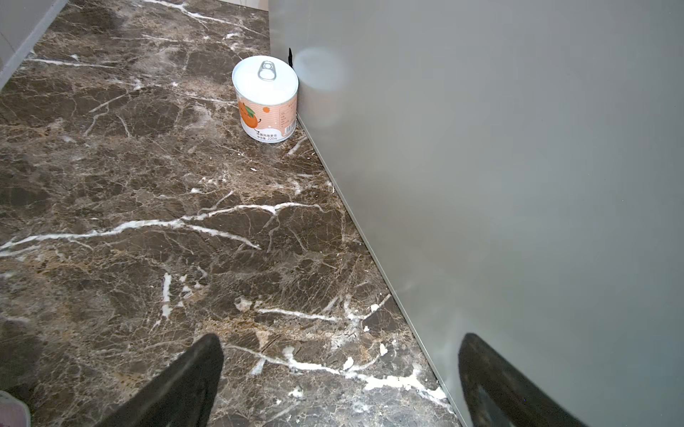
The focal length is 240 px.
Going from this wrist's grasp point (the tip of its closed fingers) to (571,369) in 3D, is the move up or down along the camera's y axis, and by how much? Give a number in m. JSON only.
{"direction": "down", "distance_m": 0.025}

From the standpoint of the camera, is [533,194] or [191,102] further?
[191,102]

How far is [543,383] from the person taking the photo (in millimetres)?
143

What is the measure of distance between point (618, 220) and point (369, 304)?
0.691 feet

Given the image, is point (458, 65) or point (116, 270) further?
point (116, 270)

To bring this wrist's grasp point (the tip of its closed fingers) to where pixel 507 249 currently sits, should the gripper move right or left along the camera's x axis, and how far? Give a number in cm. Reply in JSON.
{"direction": "right", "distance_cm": 9.5}

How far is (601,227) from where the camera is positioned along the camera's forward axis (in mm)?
95

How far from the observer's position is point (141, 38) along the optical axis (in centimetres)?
35.1

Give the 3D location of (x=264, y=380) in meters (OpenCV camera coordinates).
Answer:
(-0.068, 0.143, 0.220)

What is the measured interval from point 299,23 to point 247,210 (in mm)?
198

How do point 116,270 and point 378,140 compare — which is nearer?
point 378,140

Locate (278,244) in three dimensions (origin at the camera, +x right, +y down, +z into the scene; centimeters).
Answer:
(-6.8, 3.2, 27.2)

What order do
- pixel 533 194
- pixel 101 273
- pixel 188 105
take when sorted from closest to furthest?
pixel 533 194 → pixel 101 273 → pixel 188 105

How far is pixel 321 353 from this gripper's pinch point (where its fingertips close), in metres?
0.165

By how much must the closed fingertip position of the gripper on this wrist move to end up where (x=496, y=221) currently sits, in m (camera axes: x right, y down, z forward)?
(0.089, -0.047, 0.039)

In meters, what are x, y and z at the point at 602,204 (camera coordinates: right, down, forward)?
(0.102, -0.003, 0.093)

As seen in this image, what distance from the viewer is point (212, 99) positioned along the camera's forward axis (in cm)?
33.3

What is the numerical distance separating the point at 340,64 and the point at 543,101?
0.163 metres

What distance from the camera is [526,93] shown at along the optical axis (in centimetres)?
10.2

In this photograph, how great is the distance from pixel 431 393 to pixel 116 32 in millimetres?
598

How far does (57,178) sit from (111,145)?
0.057m

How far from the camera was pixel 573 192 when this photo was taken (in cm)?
9.9

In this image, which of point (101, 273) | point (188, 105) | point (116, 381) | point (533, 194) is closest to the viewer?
point (533, 194)

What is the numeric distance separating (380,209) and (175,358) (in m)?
0.226

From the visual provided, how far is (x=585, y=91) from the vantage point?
86mm

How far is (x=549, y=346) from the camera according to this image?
0.131m

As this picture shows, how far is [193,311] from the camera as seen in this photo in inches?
9.07
